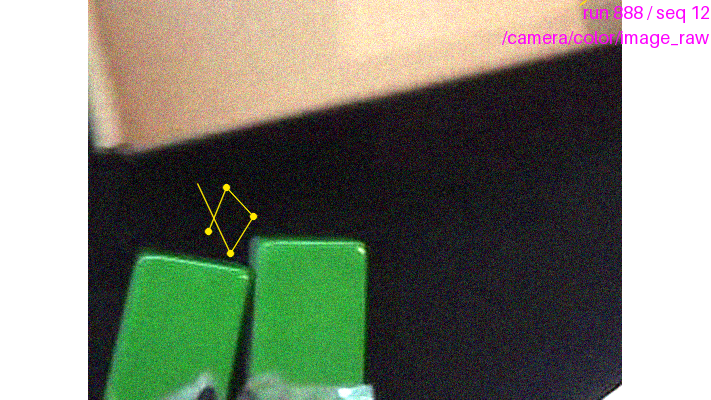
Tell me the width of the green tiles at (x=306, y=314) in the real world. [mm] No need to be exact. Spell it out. Thirty-three millimetres.
